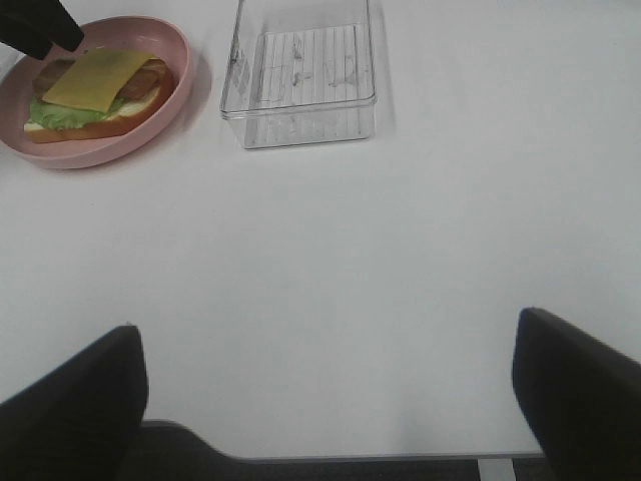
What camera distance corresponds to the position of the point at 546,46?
1.567ft

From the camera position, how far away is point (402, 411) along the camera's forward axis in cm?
30.9

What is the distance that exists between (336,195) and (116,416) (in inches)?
12.49

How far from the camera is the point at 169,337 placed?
35.8 cm

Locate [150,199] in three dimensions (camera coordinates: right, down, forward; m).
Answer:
(-0.147, -0.020, 0.435)

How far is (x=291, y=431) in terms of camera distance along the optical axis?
1.022ft

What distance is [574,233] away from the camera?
36.1cm

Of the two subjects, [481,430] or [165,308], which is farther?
[165,308]

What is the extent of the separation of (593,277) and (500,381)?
0.327 feet

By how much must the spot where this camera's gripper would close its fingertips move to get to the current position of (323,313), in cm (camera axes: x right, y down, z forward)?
(0.1, 3.2, 23.2)

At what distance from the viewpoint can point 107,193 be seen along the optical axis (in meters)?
0.445

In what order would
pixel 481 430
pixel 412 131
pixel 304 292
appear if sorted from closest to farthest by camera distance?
pixel 481 430 < pixel 304 292 < pixel 412 131

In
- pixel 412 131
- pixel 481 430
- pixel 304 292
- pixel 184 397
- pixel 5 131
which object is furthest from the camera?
pixel 5 131

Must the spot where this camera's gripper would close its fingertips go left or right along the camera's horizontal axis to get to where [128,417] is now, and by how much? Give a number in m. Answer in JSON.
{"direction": "left", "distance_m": 0.042}

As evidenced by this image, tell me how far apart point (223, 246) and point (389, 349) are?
0.153 m

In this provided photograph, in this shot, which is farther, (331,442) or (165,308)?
(165,308)

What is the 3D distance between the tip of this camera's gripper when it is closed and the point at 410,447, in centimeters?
21.1

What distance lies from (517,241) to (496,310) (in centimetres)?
5.8

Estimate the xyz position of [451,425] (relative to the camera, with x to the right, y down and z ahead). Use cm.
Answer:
(7.8, 12.1, 30.1)

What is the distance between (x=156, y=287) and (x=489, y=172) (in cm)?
27.5

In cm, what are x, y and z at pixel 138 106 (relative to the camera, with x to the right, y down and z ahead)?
(-16.9, -10.8, 46.8)

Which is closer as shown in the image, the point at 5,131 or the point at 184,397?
the point at 184,397

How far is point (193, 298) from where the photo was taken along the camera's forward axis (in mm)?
374

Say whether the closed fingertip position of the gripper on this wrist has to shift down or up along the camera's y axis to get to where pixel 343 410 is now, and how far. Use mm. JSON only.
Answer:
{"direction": "down", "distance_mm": 86}

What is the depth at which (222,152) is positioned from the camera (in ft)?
1.493

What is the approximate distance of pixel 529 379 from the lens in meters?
0.113

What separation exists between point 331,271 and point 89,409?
282mm
